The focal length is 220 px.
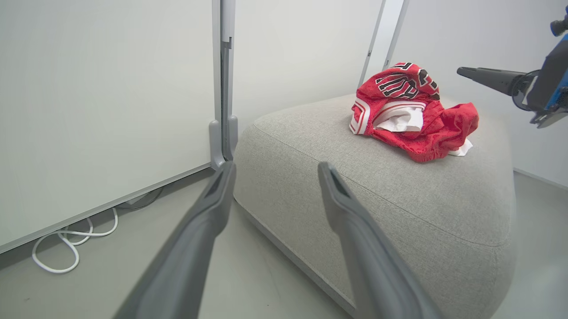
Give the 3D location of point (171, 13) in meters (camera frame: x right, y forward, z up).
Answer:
(-0.275, 0.513, 0.341)

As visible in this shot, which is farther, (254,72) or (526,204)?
(526,204)

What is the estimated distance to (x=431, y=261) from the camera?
0.28 meters

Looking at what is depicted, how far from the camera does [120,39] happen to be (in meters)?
0.46

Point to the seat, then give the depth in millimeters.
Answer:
(377,200), 328 millimeters

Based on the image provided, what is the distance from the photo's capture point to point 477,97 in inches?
44.79

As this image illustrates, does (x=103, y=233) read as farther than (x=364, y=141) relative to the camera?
Yes

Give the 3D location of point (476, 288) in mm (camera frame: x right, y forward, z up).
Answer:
(241, 259, -171)

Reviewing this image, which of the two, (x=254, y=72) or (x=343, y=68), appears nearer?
(x=254, y=72)

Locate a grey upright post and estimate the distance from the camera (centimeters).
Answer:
(224,89), 72.6 centimeters

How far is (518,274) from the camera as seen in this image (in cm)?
59.5

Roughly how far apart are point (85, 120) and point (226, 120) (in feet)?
1.32

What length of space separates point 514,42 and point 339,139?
4.051 ft

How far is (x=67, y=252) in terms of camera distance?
20.56 inches

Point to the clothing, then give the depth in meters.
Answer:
[412, 120], 0.382 meters

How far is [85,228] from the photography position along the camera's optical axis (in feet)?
1.92

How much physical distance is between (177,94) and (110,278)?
491 mm

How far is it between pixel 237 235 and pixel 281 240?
0.659 ft

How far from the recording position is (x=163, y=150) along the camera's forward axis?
0.65 m

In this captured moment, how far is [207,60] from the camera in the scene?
2.087 ft
